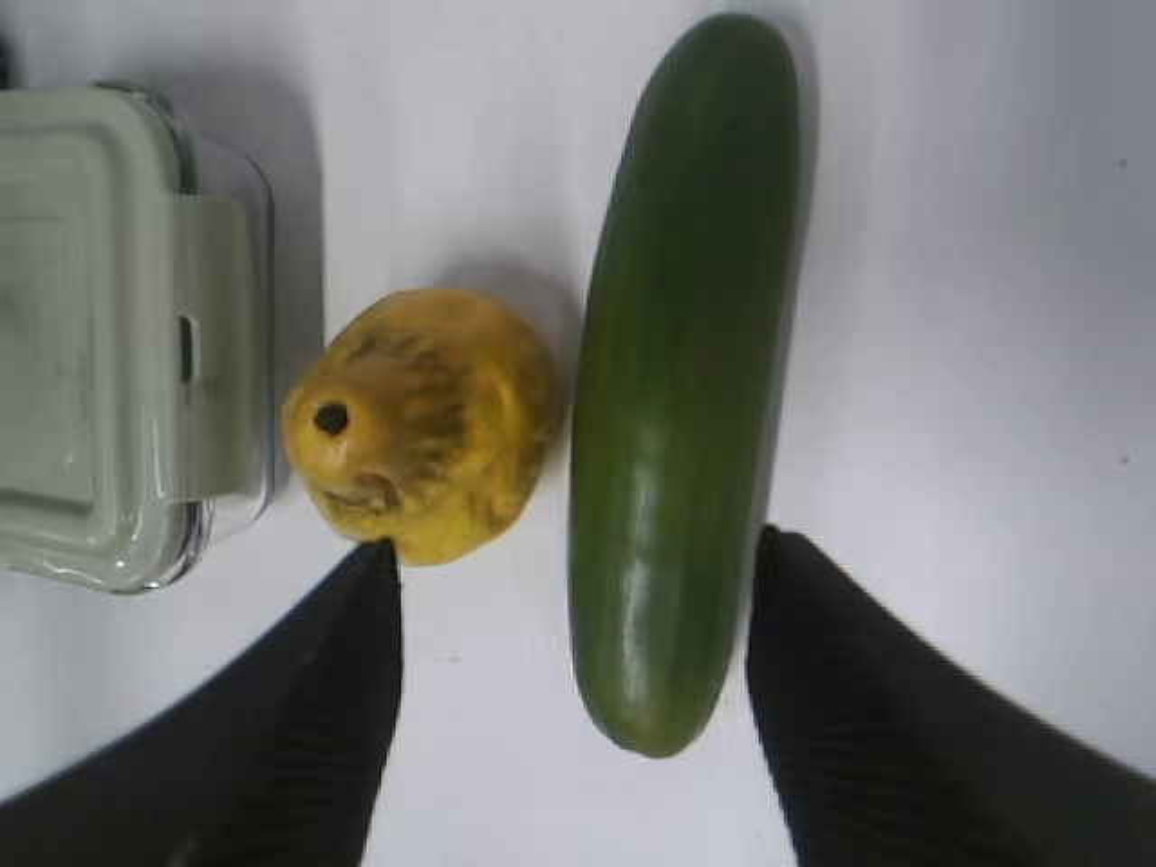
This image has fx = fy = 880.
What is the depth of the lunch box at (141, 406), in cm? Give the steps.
True span ≈ 13.7 cm
Edges: (141, 91), (141, 591)
Apparent span = 591 − 91 = 500 px
Depth = focal length × true span ÷ apparent span = 880 × 13.7 ÷ 500 = 24.1 cm
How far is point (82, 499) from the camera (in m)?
0.250
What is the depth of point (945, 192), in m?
0.205
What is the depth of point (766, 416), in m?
0.213
